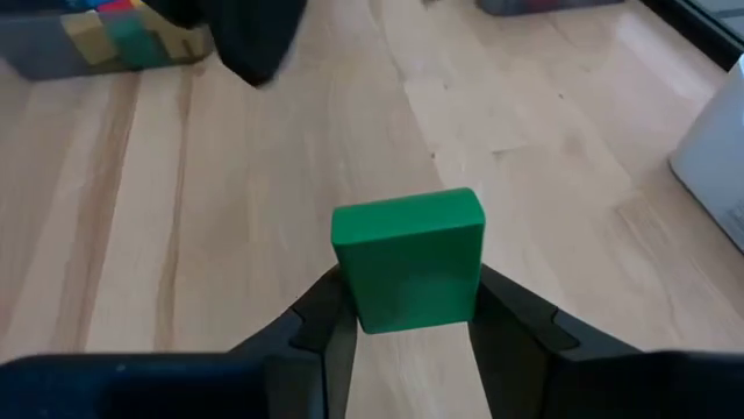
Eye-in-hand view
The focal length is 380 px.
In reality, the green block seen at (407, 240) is 3cm wide.
